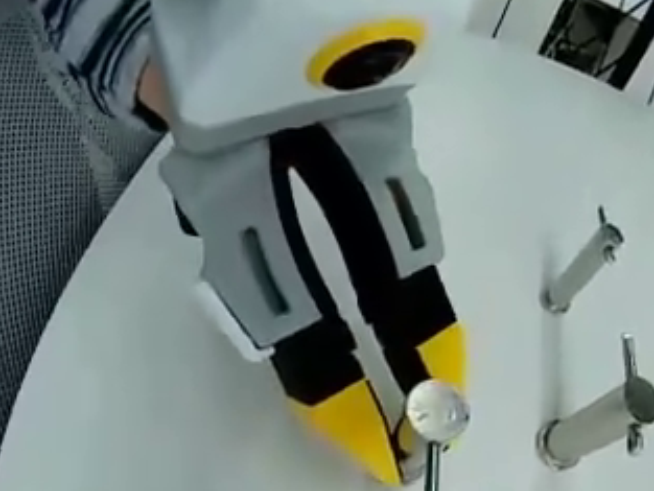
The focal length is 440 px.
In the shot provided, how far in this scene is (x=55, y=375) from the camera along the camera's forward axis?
7.09 inches

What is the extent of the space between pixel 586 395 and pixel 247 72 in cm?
21.3

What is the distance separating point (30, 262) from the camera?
0.213m

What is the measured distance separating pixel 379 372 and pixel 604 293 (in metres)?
0.156

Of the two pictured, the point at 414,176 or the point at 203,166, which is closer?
the point at 203,166

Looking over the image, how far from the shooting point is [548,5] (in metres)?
1.511

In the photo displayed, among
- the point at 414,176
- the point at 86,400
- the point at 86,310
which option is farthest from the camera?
the point at 86,310

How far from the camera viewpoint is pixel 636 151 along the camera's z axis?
0.353 m

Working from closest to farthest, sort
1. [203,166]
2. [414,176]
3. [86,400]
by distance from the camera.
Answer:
[203,166] < [414,176] < [86,400]

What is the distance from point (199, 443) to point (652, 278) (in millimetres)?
299

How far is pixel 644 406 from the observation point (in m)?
0.120

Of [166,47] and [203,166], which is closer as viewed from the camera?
[166,47]

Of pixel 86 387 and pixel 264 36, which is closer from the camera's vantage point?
pixel 264 36

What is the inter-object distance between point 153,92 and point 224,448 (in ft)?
0.451

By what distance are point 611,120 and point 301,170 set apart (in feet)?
1.285

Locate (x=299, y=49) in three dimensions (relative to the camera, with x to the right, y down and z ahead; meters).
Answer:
(-0.006, -0.038, 0.079)

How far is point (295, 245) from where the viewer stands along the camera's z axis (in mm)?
132

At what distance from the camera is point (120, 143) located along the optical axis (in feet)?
0.888

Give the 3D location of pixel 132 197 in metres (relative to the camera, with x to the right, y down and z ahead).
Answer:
(-0.119, -0.033, 0.253)

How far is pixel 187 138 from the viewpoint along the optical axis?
0.362ft

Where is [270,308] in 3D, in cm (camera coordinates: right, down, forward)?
(-1.6, 1.7, 12.5)

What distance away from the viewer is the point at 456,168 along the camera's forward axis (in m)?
0.291

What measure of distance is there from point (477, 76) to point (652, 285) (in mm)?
252
